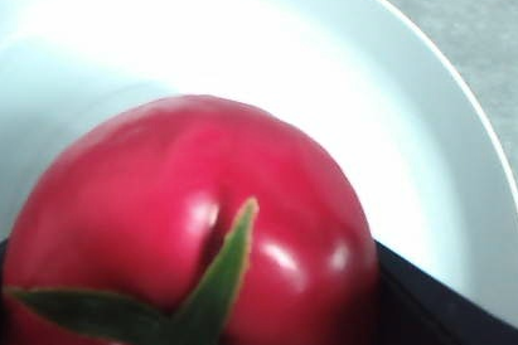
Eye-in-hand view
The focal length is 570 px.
The fingertips lie closer to one of the grey plate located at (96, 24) and the tomato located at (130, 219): the tomato.
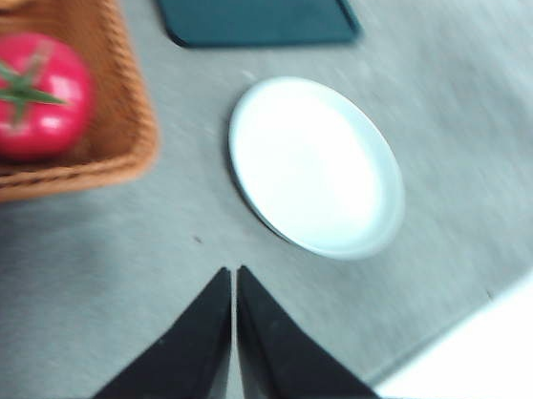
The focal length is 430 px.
The fingertips lie closer to one of the wicker basket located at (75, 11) and the tomato: the tomato.
